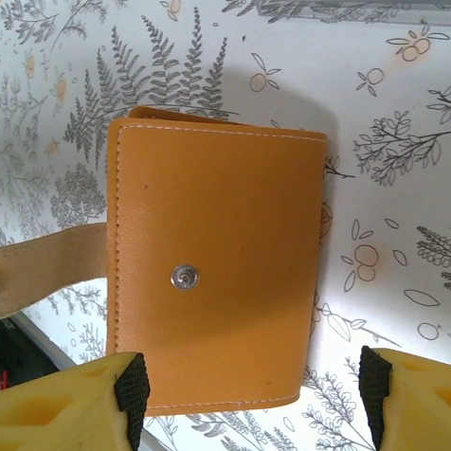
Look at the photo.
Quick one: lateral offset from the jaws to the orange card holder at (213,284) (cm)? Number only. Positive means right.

-1.3

